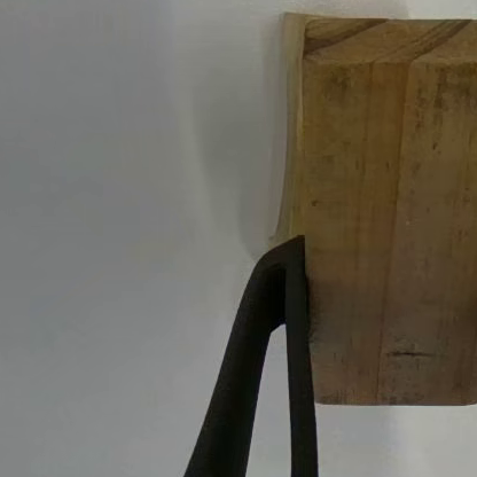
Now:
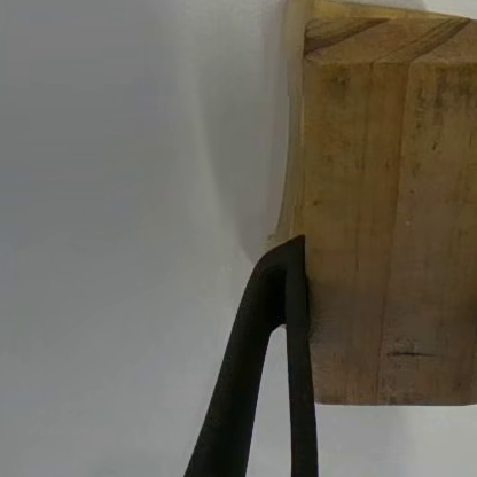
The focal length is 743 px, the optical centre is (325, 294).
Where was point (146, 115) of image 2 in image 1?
[150, 126]
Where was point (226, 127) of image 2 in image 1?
[226, 138]
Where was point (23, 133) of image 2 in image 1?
[35, 144]
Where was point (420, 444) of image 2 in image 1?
[417, 446]
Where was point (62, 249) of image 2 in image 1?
[71, 254]
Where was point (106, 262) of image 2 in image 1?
[112, 266]
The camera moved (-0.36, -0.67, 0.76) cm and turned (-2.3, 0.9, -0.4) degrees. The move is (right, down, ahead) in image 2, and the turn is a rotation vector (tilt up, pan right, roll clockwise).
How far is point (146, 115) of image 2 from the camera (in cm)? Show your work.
Same point in image 1: (150, 126)
Lens distortion: small
Corrected for the turn = (150, 126) rotated by (2.3, -0.9, 0.4) degrees = (137, 92)
Parallax in y = 92 − 115 = -23 px
Pixels from centre = 92 − 294 = -202 px
Depth = (focal length × move down − pixels from centre × move ahead) ÷ parallax = (743 × (-0.67) − (-202) × 0.76) ÷ (-23) = (-497.81 − (-153.52)) ÷ (-23) = -344.29 ÷ (-23) = 15.0 cm
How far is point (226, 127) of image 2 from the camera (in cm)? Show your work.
Same point in image 1: (226, 138)
Lens distortion: small
Corrected for the turn = (226, 138) rotated by (2.3, -0.9, 0.4) degrees = (214, 105)
Parallax in y = 105 − 127 = -22 px
Pixels from centre = 105 − 294 = -189 px
Depth = (focal length × move down − pixels from centre × move ahead) ÷ parallax = (743 × (-0.67) − (-189) × 0.76) ÷ (-22) = (-497.81 − (-143.64)) ÷ (-22) = -354.17 ÷ (-22) = 16.1 cm
